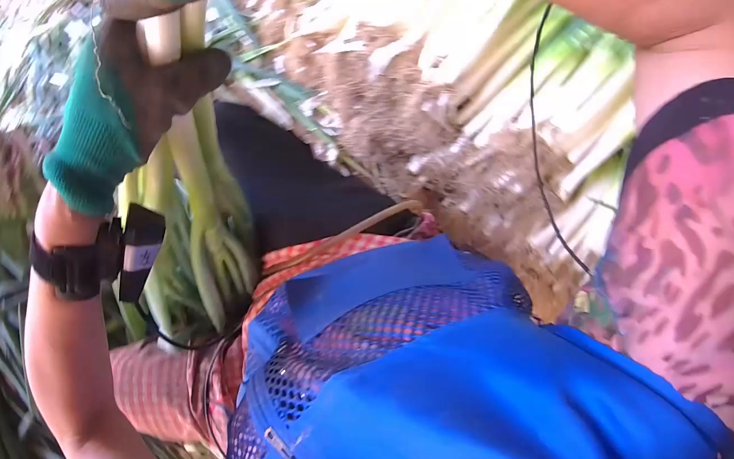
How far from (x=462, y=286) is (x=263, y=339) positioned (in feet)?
0.64

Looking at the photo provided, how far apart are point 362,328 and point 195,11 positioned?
0.23 meters

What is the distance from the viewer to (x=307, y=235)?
44.1 cm

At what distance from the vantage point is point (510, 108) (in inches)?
24.04

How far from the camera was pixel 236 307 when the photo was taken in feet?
1.60

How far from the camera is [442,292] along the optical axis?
9.83 inches

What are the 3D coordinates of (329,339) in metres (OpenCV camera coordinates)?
(-0.026, 0.077, 0.230)

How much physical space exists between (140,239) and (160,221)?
19 millimetres

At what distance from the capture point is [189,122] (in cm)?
21.3

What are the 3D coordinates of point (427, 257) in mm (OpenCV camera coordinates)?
(54, 25, 306)

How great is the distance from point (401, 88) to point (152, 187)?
512 millimetres

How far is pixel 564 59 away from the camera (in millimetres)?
541

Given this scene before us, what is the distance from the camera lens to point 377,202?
1.544 ft

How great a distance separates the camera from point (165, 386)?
40.0 cm

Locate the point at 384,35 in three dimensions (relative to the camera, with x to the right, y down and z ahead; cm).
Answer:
(3.4, -37.7, 59.8)

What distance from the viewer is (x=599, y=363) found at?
0.409 ft
